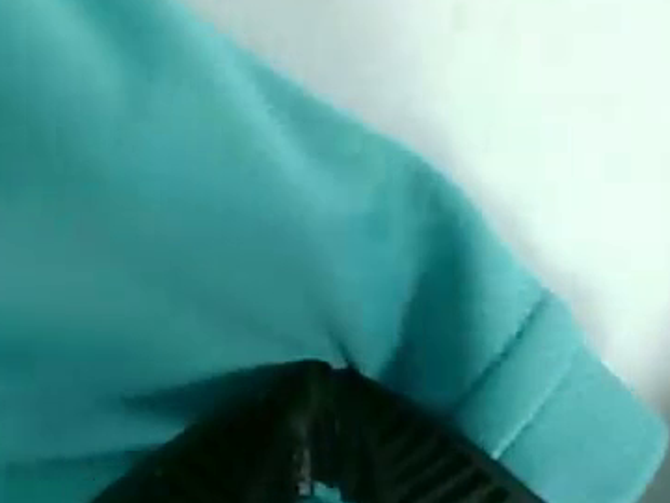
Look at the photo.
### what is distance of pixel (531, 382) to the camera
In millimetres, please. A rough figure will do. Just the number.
118

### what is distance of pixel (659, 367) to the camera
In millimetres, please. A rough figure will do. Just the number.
127

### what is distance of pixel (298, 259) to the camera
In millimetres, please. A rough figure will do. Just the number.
115

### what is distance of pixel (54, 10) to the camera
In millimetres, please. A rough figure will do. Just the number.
106

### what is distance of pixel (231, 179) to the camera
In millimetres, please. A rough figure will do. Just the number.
112

